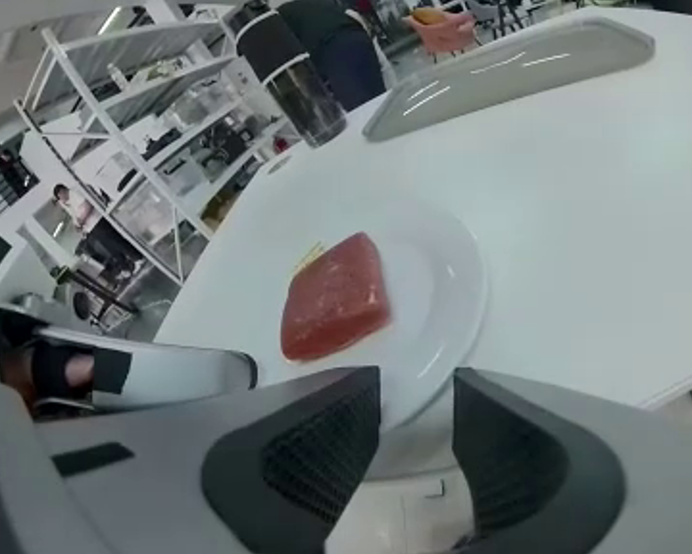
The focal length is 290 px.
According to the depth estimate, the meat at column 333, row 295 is 15.7 cm from the camera.
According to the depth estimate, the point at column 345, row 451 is 8.8 cm from the camera.
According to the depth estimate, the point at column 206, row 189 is 185.1 cm from the camera.
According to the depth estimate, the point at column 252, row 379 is 17.6 cm from the camera.
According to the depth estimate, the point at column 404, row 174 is 24.9 cm from the camera.
